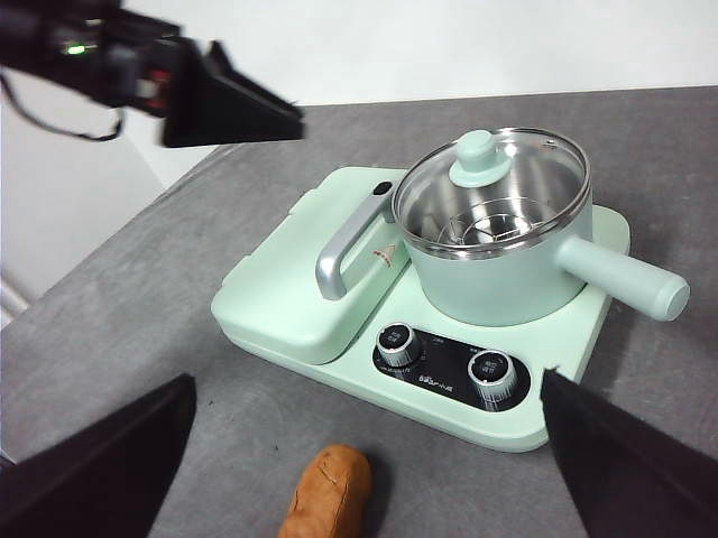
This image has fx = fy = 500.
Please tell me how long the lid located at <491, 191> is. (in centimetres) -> approximately 15.3cm
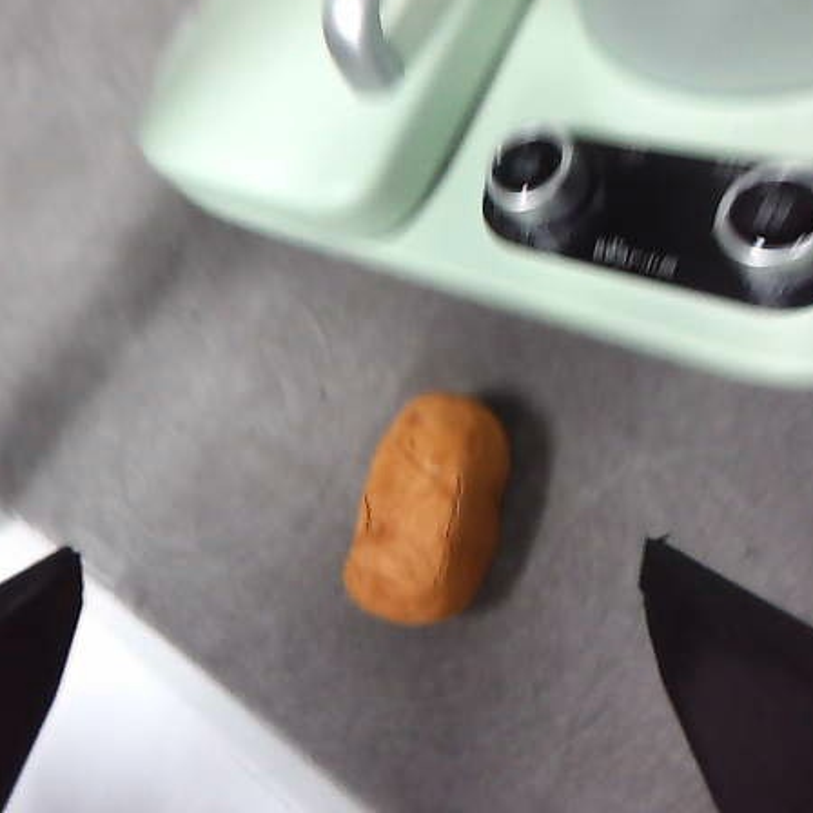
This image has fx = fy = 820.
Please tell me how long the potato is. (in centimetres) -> approximately 9.0cm
